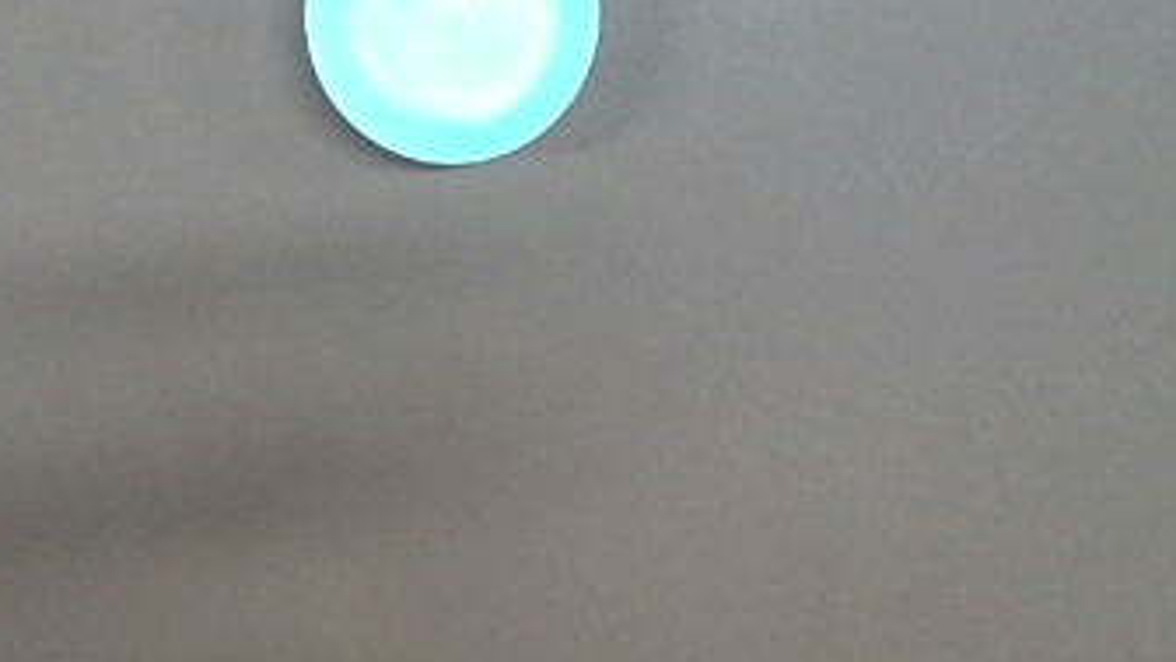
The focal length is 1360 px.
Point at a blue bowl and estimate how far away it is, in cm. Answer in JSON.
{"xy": [449, 19], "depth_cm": 59.1}
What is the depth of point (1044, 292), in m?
0.605
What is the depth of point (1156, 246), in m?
0.598
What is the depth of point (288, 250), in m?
0.617
